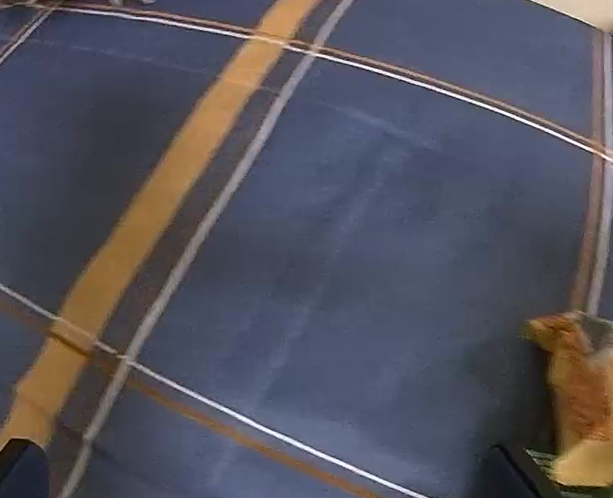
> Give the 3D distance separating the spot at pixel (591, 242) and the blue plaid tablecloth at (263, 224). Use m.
Around 0.178 m.
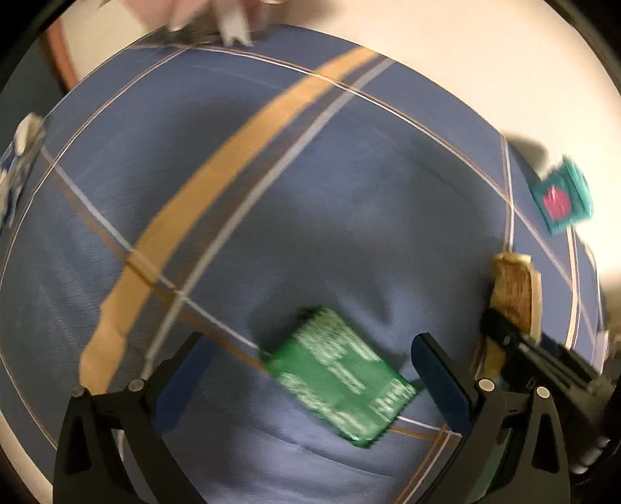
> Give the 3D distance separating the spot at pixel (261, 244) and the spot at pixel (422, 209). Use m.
Around 0.097 m.
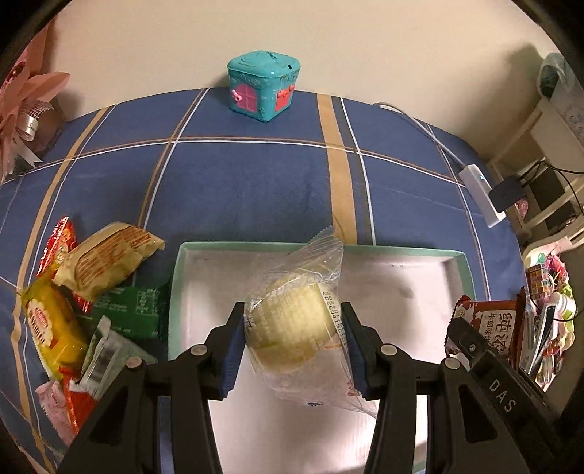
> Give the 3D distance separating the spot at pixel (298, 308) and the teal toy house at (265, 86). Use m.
Around 0.253 m.
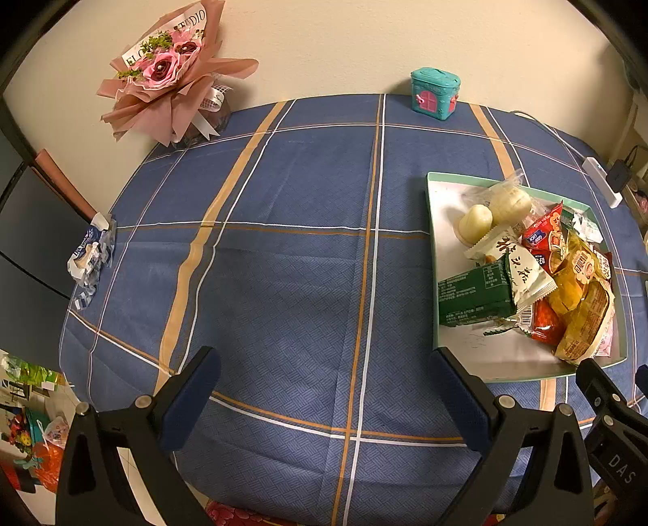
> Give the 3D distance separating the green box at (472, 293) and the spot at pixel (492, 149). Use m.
Around 0.298 m.
